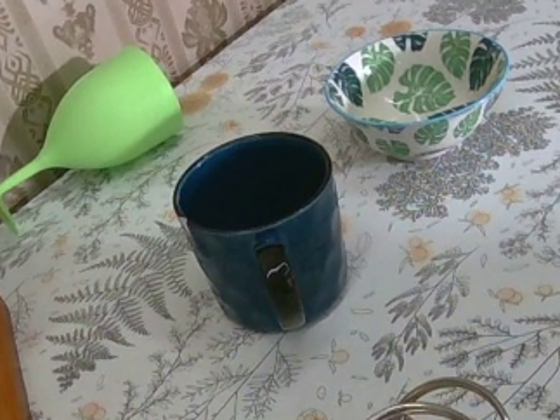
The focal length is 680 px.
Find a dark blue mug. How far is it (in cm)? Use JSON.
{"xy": [257, 209], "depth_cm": 41.7}
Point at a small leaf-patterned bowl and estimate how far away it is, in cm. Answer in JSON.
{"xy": [415, 92], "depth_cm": 51.2}
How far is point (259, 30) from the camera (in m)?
0.71
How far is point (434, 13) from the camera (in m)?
0.63
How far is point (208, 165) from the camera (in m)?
0.40
